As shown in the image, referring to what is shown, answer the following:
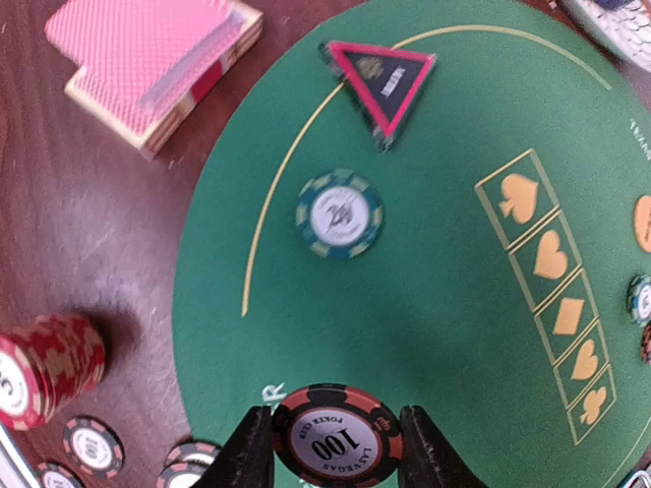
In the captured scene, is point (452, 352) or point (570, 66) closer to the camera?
point (452, 352)

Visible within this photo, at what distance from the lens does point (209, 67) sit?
14.4 cm

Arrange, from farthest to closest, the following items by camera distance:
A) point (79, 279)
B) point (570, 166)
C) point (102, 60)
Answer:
point (570, 166), point (79, 279), point (102, 60)

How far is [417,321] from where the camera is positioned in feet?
0.565

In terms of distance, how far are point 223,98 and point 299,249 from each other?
8.9cm

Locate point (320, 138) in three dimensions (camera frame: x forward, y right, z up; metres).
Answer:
(0.169, -0.005, 0.052)

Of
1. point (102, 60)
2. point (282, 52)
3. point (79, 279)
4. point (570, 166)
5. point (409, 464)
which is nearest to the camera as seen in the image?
point (409, 464)

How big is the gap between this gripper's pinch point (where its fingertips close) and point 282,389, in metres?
0.074

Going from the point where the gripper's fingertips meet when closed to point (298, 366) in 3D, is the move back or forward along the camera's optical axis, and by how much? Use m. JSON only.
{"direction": "forward", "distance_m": 0.069}

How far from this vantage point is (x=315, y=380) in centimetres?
16.2

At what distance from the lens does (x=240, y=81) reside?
6.53 inches

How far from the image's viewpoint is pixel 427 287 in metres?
0.174

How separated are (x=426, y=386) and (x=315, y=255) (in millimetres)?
94

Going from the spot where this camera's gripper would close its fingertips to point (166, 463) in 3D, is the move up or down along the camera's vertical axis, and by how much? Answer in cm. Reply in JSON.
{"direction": "down", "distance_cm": 6.7}

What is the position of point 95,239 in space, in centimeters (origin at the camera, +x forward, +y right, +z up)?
(14.9, -12.1, 0.1)

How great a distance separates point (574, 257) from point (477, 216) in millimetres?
88

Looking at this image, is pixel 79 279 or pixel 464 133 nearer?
pixel 79 279

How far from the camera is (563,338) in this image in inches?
7.48

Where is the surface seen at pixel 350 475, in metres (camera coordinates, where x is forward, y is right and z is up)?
(0.085, 0.006, -0.068)

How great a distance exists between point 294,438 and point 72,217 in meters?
0.156

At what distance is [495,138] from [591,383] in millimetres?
197

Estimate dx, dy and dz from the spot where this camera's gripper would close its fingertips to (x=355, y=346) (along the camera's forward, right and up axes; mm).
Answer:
(74, 11, 3)

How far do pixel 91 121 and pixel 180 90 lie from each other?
6.3cm

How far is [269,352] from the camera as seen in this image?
159 mm

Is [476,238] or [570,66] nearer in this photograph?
[476,238]

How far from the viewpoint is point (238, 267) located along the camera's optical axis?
0.521 feet

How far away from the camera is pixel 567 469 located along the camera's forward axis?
19.0cm
